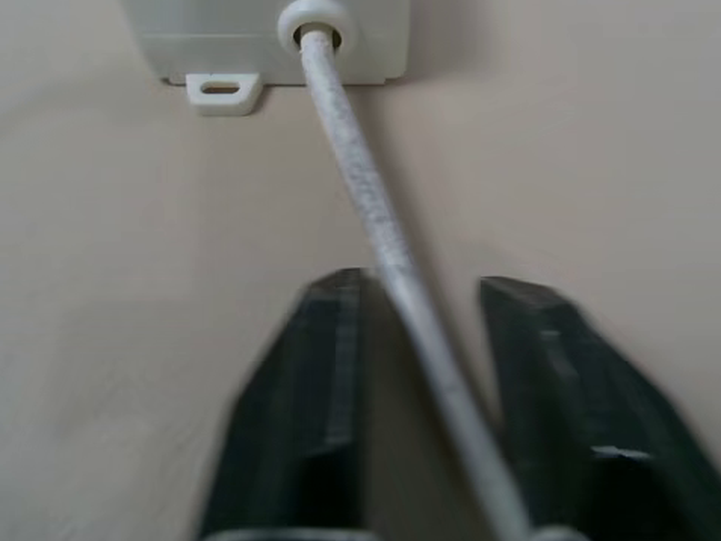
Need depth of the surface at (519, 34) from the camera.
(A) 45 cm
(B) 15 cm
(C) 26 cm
B
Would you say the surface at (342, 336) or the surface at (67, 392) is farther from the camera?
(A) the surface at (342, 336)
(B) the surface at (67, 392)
B
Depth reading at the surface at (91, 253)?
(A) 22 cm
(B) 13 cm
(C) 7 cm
B
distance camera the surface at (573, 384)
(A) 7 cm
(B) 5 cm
A
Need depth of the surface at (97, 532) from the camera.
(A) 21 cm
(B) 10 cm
B
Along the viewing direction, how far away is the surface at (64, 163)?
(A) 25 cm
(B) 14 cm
B
